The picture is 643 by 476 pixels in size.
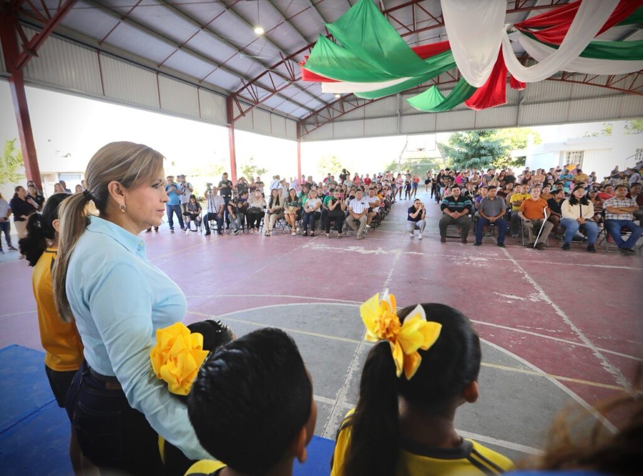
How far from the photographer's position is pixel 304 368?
2.38 feet

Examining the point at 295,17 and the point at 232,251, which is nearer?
the point at 232,251

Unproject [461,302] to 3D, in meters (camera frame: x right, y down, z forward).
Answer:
(1.61, 0.74, 3.45)

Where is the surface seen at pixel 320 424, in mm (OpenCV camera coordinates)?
(-6, 1122, 1804)

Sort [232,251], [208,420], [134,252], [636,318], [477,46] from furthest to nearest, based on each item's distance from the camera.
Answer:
[232,251], [477,46], [636,318], [134,252], [208,420]

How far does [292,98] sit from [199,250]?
12.3m

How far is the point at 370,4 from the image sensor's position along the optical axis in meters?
3.84

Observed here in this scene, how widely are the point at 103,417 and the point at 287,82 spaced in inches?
585

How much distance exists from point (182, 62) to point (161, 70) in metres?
0.76

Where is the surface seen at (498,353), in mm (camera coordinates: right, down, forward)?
(1457, 950, 2467)

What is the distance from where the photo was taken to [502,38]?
3867 mm

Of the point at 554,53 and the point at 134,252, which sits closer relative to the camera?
the point at 134,252

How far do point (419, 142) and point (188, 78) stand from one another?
53.1 ft

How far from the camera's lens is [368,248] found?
6070mm

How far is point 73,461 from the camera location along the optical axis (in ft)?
4.34

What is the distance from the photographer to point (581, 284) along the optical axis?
3.94 meters

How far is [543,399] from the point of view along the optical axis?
196cm

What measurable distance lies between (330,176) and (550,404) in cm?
937

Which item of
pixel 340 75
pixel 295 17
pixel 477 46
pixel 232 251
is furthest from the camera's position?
pixel 295 17

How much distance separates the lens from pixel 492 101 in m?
6.47

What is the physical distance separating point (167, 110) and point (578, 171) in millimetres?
14593

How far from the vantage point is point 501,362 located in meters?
2.35

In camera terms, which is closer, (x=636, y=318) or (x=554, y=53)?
(x=636, y=318)
